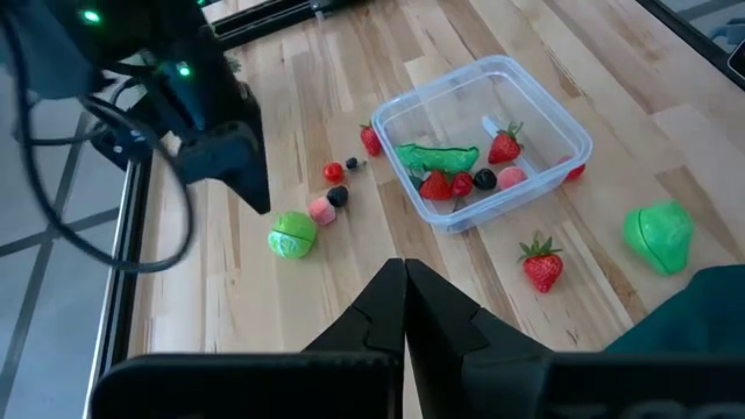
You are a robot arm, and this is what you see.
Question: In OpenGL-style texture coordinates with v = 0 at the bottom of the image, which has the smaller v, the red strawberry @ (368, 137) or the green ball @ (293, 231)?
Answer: the green ball

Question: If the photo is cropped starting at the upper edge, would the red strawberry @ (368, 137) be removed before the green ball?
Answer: yes

